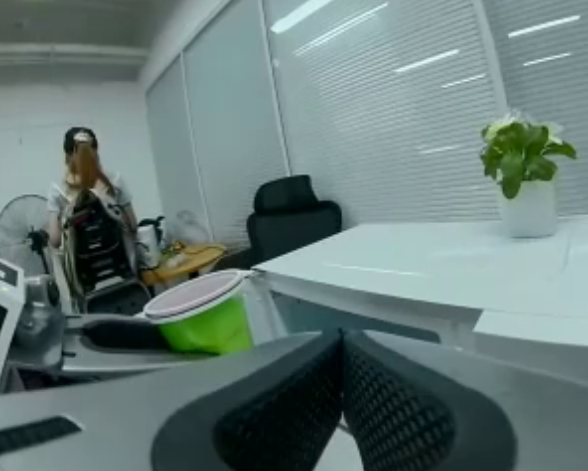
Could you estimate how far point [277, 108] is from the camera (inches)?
Maybe 63in.

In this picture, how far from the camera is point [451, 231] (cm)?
Point [451, 231] sits about 42cm away.

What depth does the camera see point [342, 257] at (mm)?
Somewhere near 430mm.

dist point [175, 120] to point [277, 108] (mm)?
My estimate is 1518mm.

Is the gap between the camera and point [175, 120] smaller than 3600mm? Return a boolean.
True

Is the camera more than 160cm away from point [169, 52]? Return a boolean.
True

